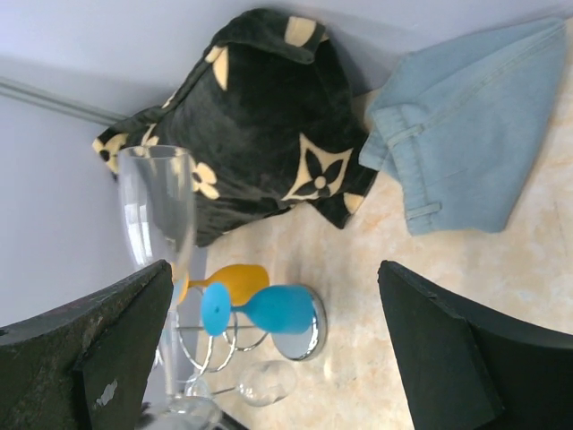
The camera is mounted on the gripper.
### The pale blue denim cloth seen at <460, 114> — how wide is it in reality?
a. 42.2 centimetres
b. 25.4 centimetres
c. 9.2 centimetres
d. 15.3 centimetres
b. 25.4 centimetres

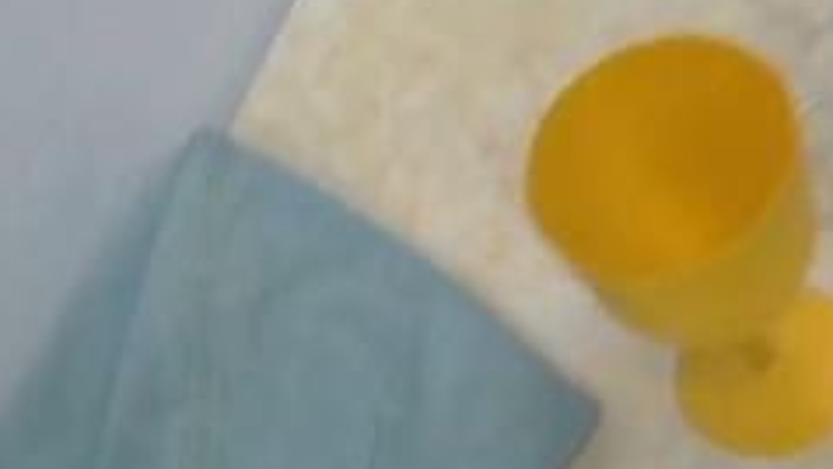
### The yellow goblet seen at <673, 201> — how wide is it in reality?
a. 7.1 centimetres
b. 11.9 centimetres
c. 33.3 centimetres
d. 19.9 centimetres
a. 7.1 centimetres

